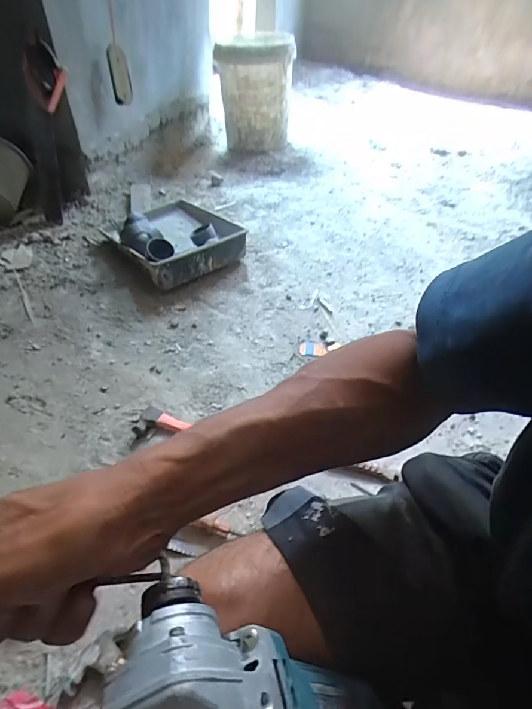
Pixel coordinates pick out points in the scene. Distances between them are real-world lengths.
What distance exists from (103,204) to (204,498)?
1257 mm

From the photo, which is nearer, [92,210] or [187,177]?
[92,210]

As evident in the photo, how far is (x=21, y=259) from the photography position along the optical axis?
104.5cm

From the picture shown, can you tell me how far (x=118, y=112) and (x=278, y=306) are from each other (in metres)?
0.833

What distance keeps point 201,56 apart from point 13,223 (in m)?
1.044

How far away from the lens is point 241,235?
100.3 centimetres

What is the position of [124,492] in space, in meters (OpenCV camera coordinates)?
(-0.067, 0.065, 0.190)

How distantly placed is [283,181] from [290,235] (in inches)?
14.64

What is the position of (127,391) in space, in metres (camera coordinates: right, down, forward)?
(-0.266, 0.071, 0.769)

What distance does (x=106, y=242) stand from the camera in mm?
1094

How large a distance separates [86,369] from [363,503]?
64.1 centimetres

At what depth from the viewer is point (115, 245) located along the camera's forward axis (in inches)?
42.02

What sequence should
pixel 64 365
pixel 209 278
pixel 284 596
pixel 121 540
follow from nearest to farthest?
pixel 121 540
pixel 284 596
pixel 64 365
pixel 209 278

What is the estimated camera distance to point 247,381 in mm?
806

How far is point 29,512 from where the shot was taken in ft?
0.592

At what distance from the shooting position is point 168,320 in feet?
3.001

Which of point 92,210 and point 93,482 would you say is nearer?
point 93,482

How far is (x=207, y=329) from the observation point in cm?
90.0

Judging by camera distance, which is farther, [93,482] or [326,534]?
[326,534]

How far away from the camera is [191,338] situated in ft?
2.890

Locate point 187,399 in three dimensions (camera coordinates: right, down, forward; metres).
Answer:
(-0.150, 0.086, 0.767)

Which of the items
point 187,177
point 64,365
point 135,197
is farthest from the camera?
point 187,177

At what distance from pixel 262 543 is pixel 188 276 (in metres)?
0.777
